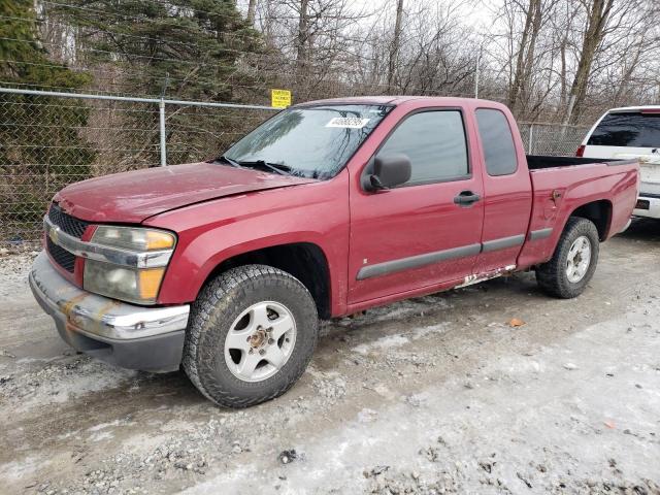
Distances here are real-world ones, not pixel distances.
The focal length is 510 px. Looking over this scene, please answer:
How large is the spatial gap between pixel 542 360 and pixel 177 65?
28.5 ft

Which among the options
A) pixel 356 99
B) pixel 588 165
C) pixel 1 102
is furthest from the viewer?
pixel 1 102

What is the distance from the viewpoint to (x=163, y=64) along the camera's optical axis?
9.84 meters

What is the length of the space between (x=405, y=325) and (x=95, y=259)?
2.50 meters

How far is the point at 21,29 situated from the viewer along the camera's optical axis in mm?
6496

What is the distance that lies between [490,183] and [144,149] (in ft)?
17.4

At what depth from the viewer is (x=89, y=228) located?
2637 mm

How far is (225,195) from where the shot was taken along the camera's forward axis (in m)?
2.77

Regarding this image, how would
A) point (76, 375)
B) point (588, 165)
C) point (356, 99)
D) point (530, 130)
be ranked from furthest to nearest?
point (530, 130) → point (588, 165) → point (356, 99) → point (76, 375)

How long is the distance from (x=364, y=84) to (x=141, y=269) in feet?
35.1

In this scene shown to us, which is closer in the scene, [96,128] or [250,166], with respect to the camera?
[250,166]

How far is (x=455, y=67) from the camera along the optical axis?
604 inches

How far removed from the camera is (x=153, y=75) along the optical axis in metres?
9.55

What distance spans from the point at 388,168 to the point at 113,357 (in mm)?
1823

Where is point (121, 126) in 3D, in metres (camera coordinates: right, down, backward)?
(-3.02, -1.75, -7.39)

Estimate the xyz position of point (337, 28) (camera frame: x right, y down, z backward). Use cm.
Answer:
(19, -546, -1274)

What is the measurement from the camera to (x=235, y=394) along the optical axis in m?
2.81

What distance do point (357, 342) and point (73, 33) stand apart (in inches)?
360

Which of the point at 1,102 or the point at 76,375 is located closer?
the point at 76,375

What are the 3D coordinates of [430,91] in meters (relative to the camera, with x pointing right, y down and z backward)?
(2.85, -4.42, -14.47)

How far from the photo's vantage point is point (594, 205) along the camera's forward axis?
17.1 ft

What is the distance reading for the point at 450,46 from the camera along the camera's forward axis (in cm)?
1550
